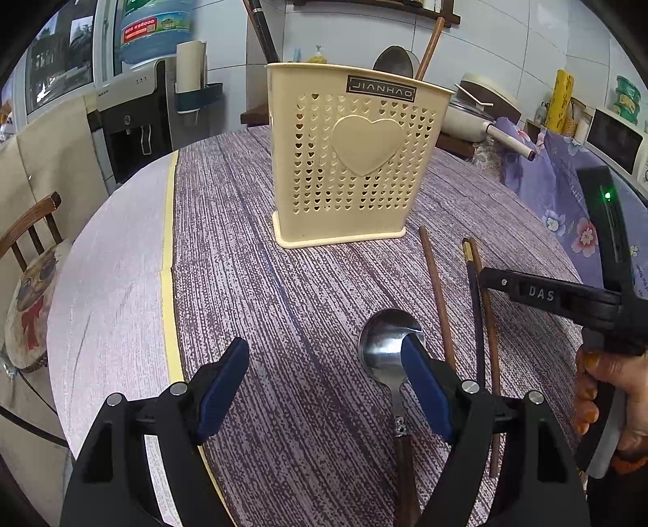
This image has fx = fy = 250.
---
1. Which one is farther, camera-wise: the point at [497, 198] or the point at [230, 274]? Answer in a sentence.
Comparing the point at [230, 274] and the point at [497, 198], the more distant object is the point at [497, 198].
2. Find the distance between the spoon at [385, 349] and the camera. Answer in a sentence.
The camera sees the spoon at [385, 349] at a depth of 14.0 centimeters.
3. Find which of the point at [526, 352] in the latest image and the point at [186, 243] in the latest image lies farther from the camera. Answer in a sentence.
As for the point at [526, 352] in the latest image and the point at [186, 243] in the latest image, the farther away is the point at [186, 243] in the latest image.
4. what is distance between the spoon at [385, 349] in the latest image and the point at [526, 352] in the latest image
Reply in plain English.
Straight-line distance, the spoon at [385, 349] in the latest image to the point at [526, 352] in the latest image: 14.6 centimeters.
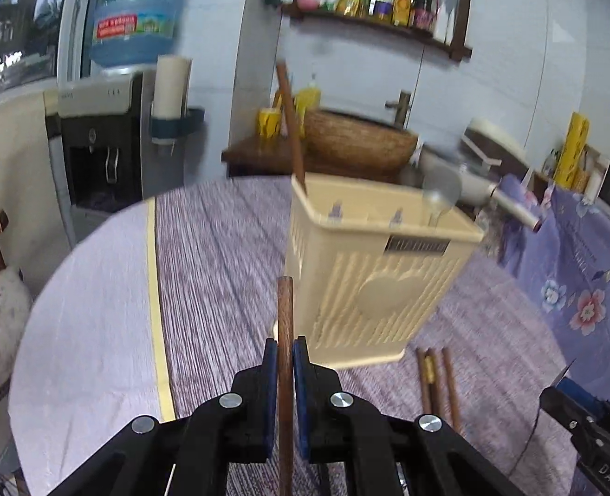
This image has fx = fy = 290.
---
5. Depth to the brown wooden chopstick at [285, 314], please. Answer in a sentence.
From where the picture was taken, the brown wooden chopstick at [285, 314] is about 13.6 centimeters away.
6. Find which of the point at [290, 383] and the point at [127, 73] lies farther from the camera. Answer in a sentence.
Measured from the camera, the farther of the point at [290, 383] and the point at [127, 73] is the point at [127, 73].
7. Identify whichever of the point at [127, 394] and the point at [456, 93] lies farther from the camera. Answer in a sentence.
Depth comparison of the point at [127, 394] and the point at [456, 93]: the farther is the point at [456, 93].
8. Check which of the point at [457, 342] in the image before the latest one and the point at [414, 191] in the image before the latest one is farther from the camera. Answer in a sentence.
Comparing the point at [457, 342] in the image before the latest one with the point at [414, 191] in the image before the latest one, the object at greater depth is the point at [414, 191] in the image before the latest one.
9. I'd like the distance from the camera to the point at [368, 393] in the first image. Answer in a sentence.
As far as I can tell, the point at [368, 393] in the first image is 13.8 centimeters from the camera.
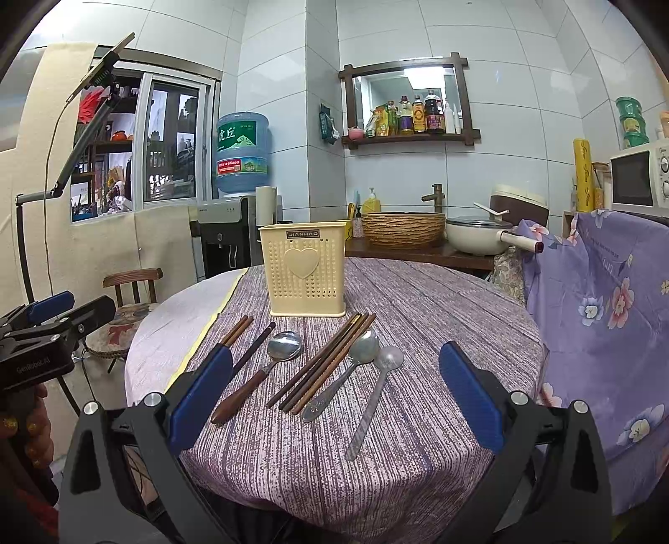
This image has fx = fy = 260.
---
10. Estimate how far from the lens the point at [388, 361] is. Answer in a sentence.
From the lens, the point at [388, 361] is about 28.5 centimeters away.
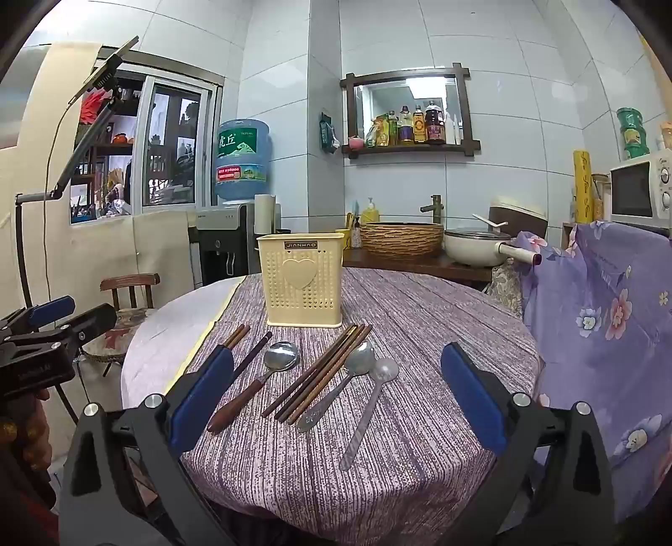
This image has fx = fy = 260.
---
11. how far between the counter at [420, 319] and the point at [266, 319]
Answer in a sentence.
The distance of the counter at [420, 319] from the point at [266, 319] is about 28.8 centimeters.
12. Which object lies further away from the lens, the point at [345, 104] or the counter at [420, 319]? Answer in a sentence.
Of the point at [345, 104] and the counter at [420, 319], the one farther from the camera is the point at [345, 104].
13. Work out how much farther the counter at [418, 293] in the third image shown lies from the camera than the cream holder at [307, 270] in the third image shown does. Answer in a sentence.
Relative to the cream holder at [307, 270] in the third image shown, the counter at [418, 293] in the third image shown is further back by 11.0 centimeters.
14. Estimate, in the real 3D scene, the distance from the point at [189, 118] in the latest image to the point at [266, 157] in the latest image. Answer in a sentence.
The direct distance between the point at [189, 118] in the latest image and the point at [266, 157] in the latest image works out to 53.7 centimeters.
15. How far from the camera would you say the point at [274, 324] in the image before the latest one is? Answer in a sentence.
Looking through the camera, the point at [274, 324] in the image before the latest one is about 40.2 centimeters away.
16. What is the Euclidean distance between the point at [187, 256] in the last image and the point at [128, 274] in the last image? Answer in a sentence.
Measured point to point, the point at [187, 256] in the last image and the point at [128, 274] in the last image are 33.0 centimeters apart.
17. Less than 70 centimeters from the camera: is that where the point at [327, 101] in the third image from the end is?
No.
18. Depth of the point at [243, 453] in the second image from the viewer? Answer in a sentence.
Seen from the camera, the point at [243, 453] in the second image lies at a depth of 5.7 centimeters.
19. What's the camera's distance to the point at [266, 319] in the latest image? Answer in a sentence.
In camera coordinates, the point at [266, 319] in the latest image has a depth of 46.7 centimeters.
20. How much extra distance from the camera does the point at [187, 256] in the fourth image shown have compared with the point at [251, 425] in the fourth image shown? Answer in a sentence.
The distance from the camera to the point at [187, 256] in the fourth image shown minus the distance to the point at [251, 425] in the fourth image shown comes out to 89.5 centimeters.
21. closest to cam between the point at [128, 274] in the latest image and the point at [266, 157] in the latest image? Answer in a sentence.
Measured from the camera, the closer of the point at [128, 274] in the latest image and the point at [266, 157] in the latest image is the point at [128, 274] in the latest image.
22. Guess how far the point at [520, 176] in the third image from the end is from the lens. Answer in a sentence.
In camera coordinates, the point at [520, 176] in the third image from the end has a depth of 84.0 centimeters.
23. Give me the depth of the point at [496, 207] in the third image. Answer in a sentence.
The scene depth at the point at [496, 207] in the third image is 95.0 centimeters.
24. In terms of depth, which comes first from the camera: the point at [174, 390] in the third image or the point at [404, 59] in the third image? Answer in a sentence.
For the point at [174, 390] in the third image versus the point at [404, 59] in the third image, closer to the camera is the point at [174, 390] in the third image.
